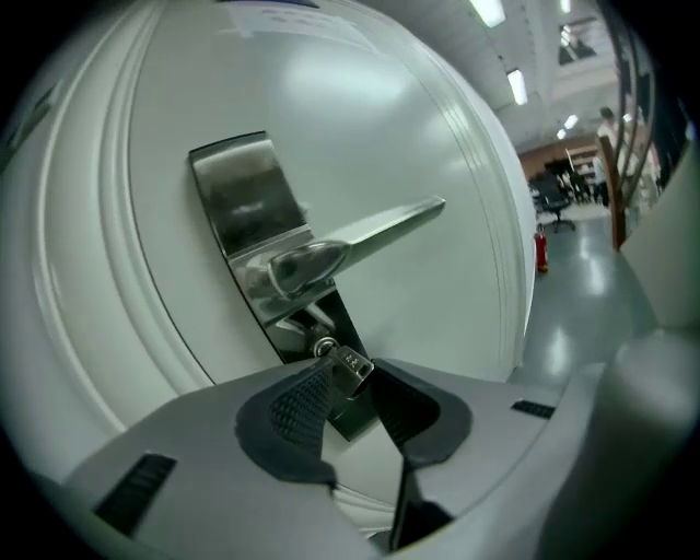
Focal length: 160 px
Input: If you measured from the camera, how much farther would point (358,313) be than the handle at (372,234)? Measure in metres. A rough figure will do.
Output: ~0.07 m
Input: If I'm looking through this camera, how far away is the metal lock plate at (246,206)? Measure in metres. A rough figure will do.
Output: ~0.10 m
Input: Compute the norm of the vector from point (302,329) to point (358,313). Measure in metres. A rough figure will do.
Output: ~0.06 m
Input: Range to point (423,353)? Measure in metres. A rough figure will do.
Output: ~0.21 m
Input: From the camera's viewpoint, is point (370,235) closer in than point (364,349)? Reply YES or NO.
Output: YES
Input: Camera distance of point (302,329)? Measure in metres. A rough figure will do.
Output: ~0.12 m
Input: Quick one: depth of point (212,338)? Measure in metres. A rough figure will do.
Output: ~0.09 m
